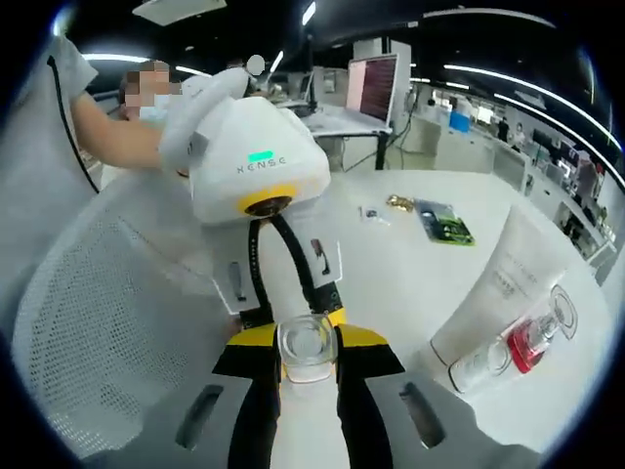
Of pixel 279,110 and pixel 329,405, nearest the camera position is pixel 279,110.
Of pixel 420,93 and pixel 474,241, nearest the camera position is pixel 474,241.
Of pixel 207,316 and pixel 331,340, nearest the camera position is pixel 331,340.
